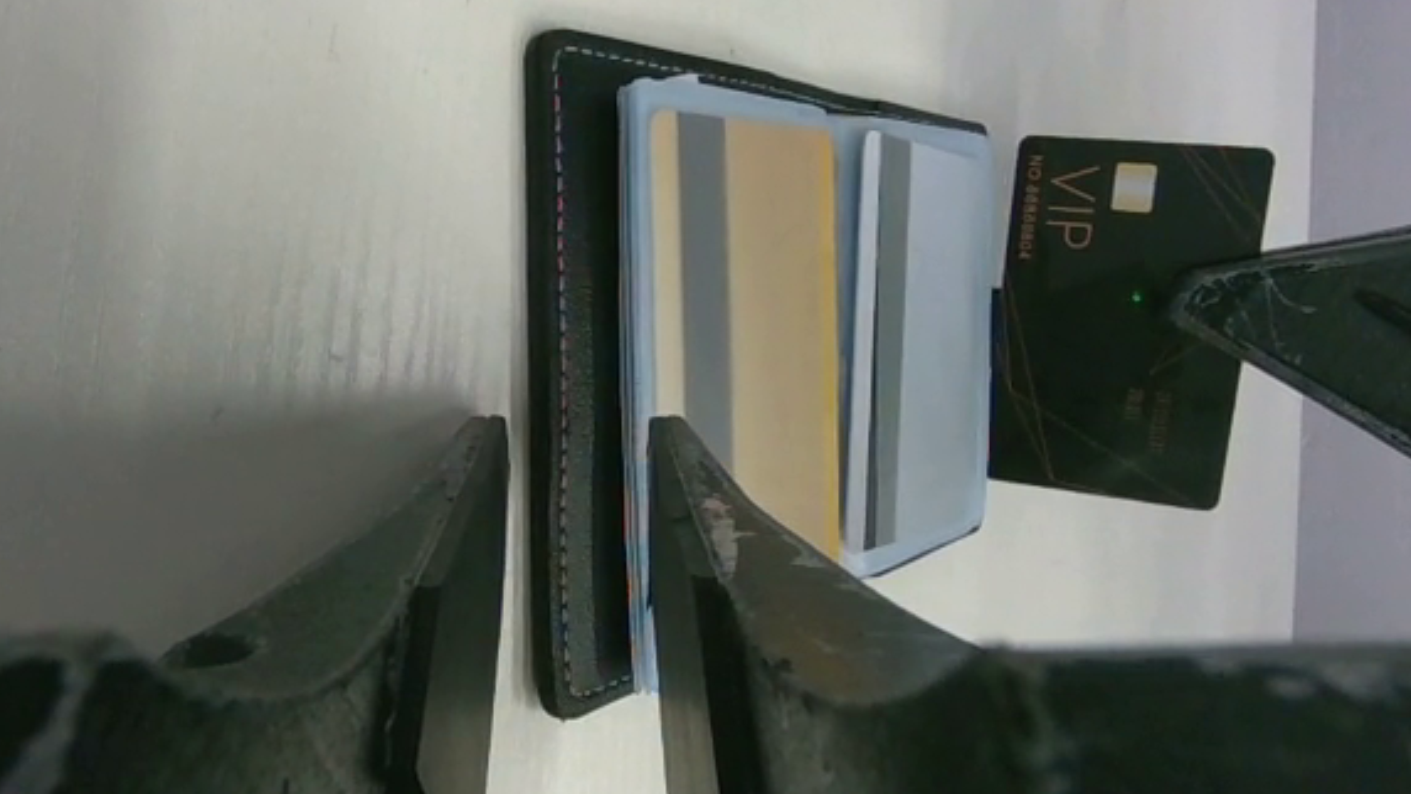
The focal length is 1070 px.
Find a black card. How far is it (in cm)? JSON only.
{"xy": [1128, 210], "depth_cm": 24.6}
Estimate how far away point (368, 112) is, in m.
0.137
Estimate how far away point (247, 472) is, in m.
0.125
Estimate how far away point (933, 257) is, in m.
0.238
